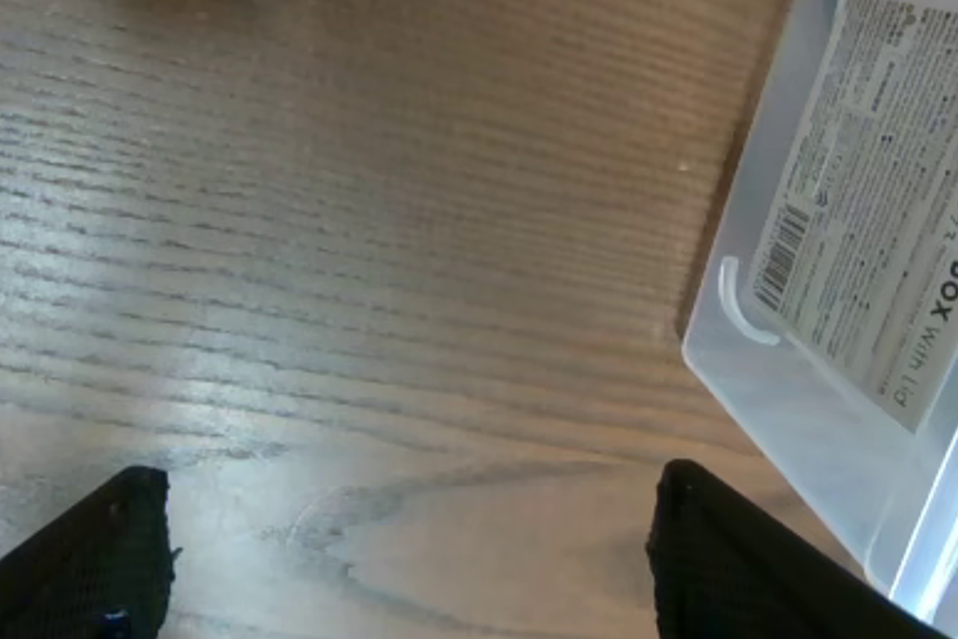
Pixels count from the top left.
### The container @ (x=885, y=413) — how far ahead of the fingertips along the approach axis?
Approximately 2.0 inches

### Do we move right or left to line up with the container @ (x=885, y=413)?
Right

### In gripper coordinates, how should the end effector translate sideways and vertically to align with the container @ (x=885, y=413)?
Right 3.7 inches / down 1.1 inches

